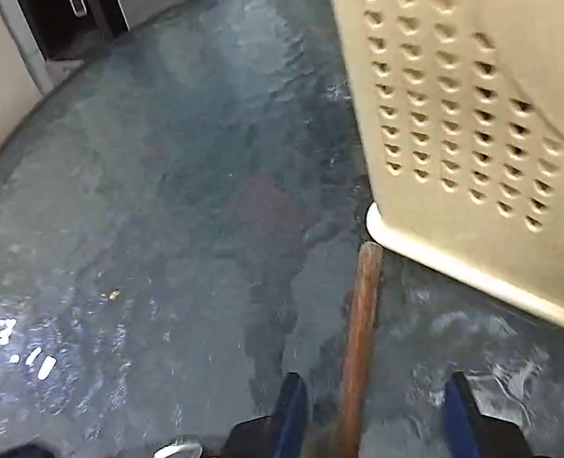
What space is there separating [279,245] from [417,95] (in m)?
0.09

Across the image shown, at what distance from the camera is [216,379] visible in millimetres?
146

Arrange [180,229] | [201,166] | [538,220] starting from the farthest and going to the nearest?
[201,166] → [180,229] → [538,220]

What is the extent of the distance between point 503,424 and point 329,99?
0.19 metres

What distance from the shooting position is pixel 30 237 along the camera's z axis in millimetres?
228

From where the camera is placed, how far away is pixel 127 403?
0.15 metres

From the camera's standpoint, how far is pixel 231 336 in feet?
0.51

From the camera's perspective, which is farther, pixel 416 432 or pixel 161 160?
pixel 161 160

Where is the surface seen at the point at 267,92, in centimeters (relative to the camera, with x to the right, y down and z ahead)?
(-1.0, -7.9, 25.3)

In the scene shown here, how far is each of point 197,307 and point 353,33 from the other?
4.41 inches

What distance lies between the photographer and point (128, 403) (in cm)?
14.9

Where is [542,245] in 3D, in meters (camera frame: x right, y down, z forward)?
(0.071, 0.004, 0.109)

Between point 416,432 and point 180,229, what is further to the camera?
point 180,229

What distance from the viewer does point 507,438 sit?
79mm

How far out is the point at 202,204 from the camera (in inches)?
8.00

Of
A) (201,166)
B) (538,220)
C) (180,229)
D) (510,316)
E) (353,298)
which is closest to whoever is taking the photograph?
(538,220)

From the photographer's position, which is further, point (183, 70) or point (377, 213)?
point (183, 70)

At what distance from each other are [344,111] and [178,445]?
172 millimetres

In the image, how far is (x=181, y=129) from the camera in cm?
25.1

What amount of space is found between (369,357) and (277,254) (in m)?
0.06

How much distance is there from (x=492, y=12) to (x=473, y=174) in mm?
50

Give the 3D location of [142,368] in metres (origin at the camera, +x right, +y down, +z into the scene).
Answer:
(-0.054, 0.050, 0.157)

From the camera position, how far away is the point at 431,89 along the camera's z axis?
9.8 cm
